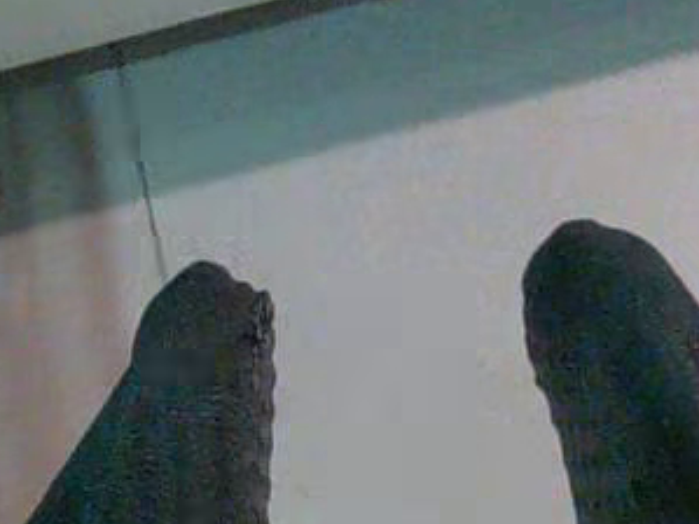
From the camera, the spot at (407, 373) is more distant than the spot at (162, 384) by 584 millimeters.
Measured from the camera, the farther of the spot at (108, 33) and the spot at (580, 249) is the spot at (108, 33).
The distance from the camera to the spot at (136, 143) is 712 millimeters.
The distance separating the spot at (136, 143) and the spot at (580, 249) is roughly 652 millimeters.
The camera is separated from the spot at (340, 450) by 652 millimeters.
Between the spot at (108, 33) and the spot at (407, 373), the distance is 311 millimeters.
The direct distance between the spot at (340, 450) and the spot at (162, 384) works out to 587 millimeters.
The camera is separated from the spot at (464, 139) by 694 millimeters.
